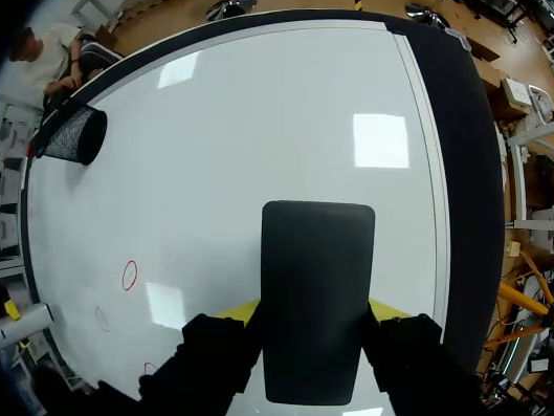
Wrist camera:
Depth check: which is nearer the camera, the surface at column 290, row 227 or the surface at column 138, row 348? Tell me briefly.
Going with the surface at column 290, row 227.
Which is closer to the camera if you compare the surface at column 142, row 195 and the surface at column 317, row 191? Tell me briefly.
The nearer one is the surface at column 317, row 191.
distance from camera to the surface at column 402, row 138? Tell me briefly.
Depth: 17.0cm.
how about the surface at column 458, row 357, is it farther than 6cm from the camera
True or false?
true
